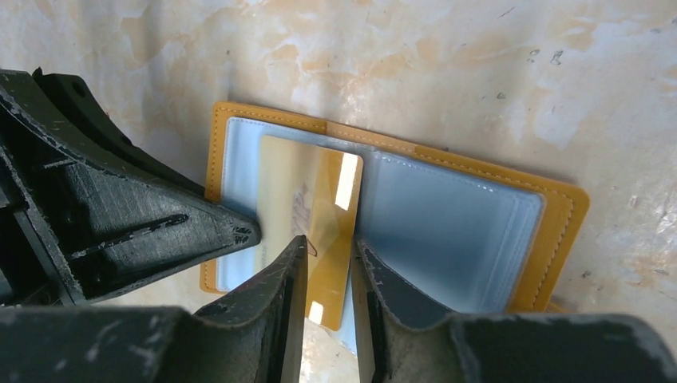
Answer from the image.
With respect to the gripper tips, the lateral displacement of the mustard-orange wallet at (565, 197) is 7.8 cm right.
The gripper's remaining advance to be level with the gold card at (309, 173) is 2.5 cm.
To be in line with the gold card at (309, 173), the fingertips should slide 0.9 cm left.
